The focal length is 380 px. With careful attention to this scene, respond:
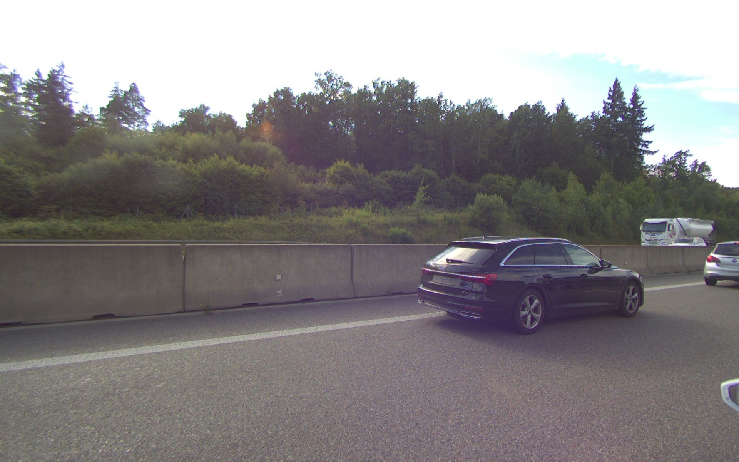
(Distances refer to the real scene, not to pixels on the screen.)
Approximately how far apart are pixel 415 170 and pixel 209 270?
4494cm

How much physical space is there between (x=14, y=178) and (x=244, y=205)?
16.1m

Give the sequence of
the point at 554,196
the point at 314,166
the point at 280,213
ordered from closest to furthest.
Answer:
1. the point at 280,213
2. the point at 554,196
3. the point at 314,166

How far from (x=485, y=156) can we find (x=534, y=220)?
30.7 metres

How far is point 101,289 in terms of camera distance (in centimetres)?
631

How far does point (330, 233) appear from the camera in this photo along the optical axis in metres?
31.7

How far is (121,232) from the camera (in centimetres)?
2407

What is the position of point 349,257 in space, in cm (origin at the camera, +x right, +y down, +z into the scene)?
(-53, 52, 878)

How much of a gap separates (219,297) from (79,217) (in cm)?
2704

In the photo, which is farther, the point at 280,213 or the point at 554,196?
the point at 554,196

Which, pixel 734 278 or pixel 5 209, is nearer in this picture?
pixel 734 278

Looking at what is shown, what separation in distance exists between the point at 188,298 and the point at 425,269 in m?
4.34

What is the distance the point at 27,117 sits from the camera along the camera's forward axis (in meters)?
51.5

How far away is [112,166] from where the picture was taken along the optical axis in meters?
30.5

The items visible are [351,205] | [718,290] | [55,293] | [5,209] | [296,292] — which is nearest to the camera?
[55,293]

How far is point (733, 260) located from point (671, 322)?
7.99m

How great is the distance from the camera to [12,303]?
18.8ft

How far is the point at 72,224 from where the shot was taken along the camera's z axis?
76.7 ft

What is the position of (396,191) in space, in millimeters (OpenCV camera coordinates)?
(3054, -5126, 48174)

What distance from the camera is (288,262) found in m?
7.98

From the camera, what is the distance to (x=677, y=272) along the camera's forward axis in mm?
15713

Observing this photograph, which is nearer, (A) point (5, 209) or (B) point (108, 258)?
(B) point (108, 258)

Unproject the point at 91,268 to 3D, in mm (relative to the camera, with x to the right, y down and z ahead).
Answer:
(-4632, 548, 6241)
